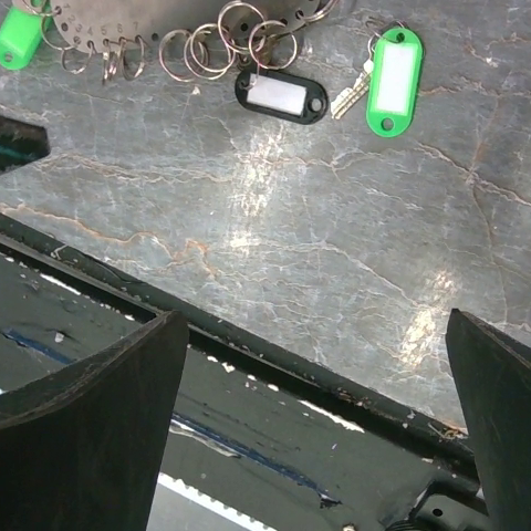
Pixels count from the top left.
[request] Pulling the green tag located at x=397, y=54 toward the side edge of the photo it's closest to: left or right?
[reply] right
[request] Turned upside down by a half turn, would the image show the key located at x=352, y=94 in its left half?
[reply] yes
